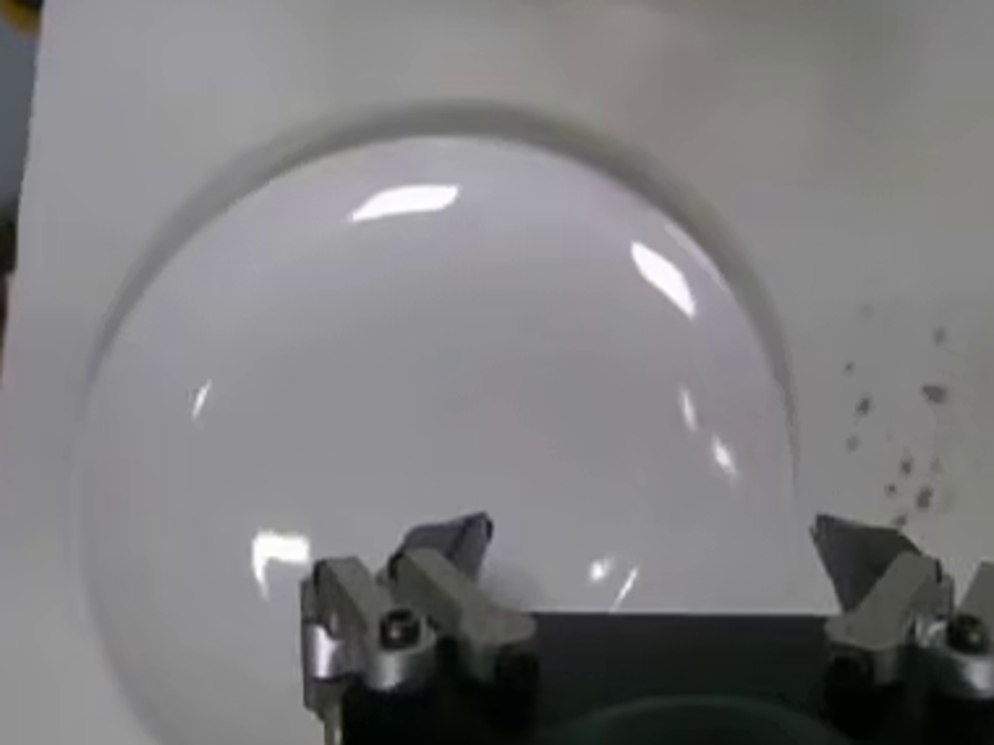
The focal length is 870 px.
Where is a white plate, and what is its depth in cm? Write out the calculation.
Pixel: (443, 338)
Edge pixels: (84, 573), (748, 317)
Span in the image = sqrt((748 - 84)**2 + (573 - 317)**2) = 712 px
Actual span ~ 30.6 cm
Depth = focal length * actual span / span in the image = 870 * 30.6 / 712 = 37.4 cm
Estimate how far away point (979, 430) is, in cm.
46.0
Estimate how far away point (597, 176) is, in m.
0.394
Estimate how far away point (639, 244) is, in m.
0.405
